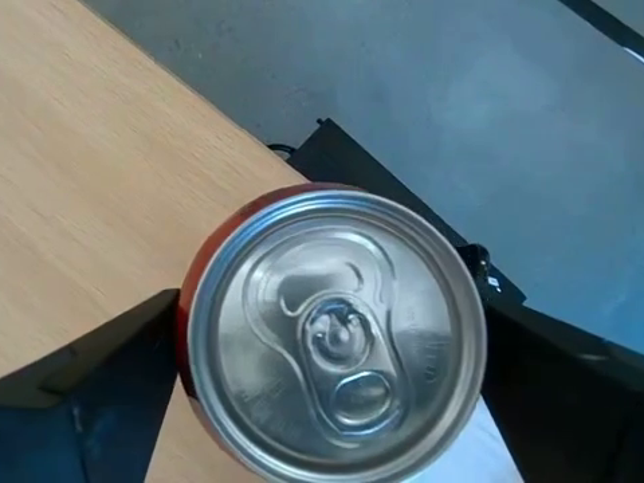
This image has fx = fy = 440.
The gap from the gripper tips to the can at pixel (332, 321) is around 0.028 m.
